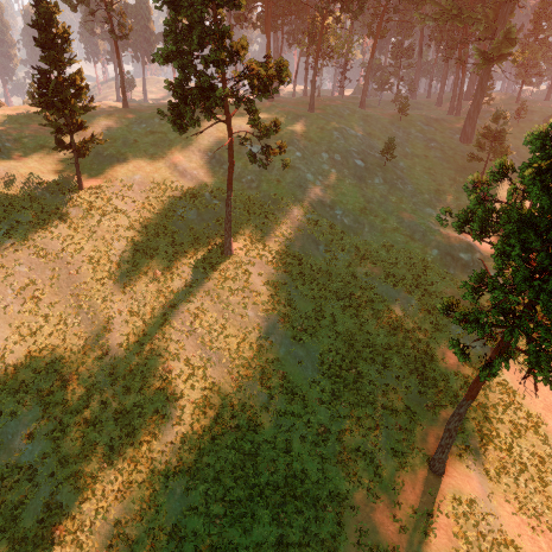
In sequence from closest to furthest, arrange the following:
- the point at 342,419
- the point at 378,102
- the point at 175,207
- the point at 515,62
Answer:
1. the point at 342,419
2. the point at 175,207
3. the point at 515,62
4. the point at 378,102

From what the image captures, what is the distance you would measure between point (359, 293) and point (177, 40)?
78.2 feet

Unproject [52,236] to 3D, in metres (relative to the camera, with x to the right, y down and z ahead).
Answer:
(-17.96, -3.20, 28.94)

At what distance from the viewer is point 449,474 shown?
24.5 metres

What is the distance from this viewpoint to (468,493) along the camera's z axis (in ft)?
77.4

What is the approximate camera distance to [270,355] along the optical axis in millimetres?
28386

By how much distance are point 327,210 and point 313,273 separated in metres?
9.07

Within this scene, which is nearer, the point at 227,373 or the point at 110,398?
the point at 110,398

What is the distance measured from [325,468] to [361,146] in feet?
124

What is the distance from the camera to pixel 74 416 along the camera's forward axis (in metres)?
22.6

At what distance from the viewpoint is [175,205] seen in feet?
116

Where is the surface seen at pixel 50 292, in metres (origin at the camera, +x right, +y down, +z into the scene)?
(-16.57, 1.15, 26.79)

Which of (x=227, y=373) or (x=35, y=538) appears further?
(x=227, y=373)

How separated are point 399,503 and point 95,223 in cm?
2911

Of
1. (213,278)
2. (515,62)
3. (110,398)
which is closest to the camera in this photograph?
(110,398)

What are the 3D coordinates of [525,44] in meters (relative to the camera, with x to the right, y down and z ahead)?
(40.82, -38.38, 62.52)

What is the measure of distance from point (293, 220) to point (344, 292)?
9075 mm

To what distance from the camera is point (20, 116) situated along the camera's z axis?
1667 inches

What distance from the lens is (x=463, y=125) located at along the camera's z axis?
56239mm

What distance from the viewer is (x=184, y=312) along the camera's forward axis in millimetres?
28395

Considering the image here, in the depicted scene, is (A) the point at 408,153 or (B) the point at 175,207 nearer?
(B) the point at 175,207

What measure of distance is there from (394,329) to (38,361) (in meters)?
25.5

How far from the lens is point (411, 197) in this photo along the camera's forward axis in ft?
145
